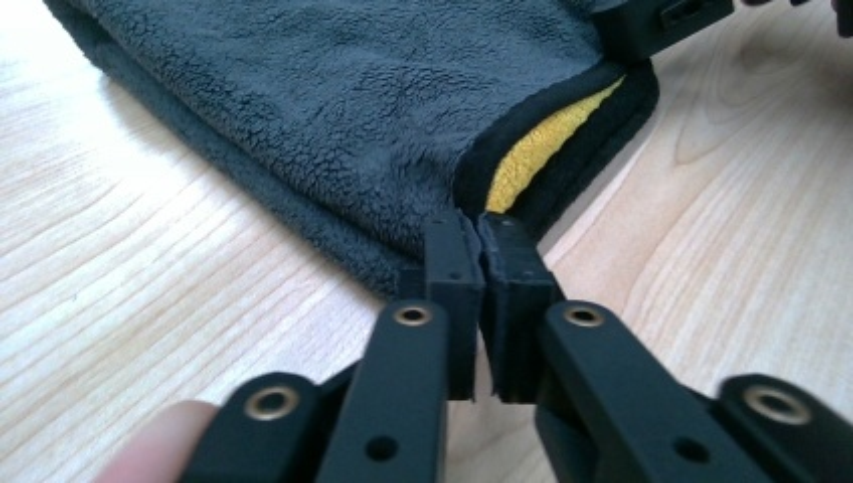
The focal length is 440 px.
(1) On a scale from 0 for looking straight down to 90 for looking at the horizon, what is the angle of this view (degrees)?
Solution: 33
